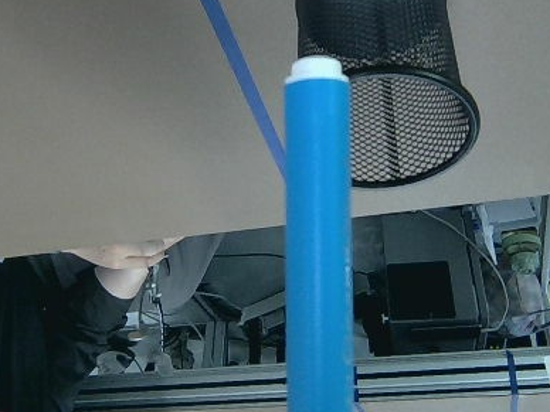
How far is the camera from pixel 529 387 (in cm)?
105.4

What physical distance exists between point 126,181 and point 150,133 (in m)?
0.07

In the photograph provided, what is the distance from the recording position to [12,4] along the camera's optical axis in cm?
36.8

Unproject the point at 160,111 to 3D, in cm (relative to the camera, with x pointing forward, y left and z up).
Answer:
(44.4, 7.8, 6.5)

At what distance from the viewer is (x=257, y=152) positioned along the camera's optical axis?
0.48 m

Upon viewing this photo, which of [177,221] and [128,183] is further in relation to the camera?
[177,221]

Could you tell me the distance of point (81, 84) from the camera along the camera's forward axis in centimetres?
42.4

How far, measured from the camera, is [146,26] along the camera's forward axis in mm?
379

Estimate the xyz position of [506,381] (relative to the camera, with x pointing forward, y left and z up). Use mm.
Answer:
(1074, -372, -282)

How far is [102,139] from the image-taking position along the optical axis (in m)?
0.47

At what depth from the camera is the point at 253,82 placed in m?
0.42

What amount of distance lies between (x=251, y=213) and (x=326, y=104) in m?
0.43

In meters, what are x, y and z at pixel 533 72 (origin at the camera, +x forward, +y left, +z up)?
(0.402, -0.159, 0.082)

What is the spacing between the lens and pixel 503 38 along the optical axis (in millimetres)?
379

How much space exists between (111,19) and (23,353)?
30.65 inches

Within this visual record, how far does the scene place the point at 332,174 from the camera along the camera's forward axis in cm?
12.9

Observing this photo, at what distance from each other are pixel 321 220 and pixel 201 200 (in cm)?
41.7

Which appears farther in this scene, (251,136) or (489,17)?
(251,136)

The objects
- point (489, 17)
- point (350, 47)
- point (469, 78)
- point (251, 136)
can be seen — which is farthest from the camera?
point (251, 136)

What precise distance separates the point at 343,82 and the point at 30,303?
1028mm

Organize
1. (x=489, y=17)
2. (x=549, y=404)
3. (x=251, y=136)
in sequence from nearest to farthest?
(x=489, y=17), (x=251, y=136), (x=549, y=404)

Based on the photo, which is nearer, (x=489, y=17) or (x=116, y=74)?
(x=489, y=17)

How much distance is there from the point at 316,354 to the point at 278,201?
41.0 cm
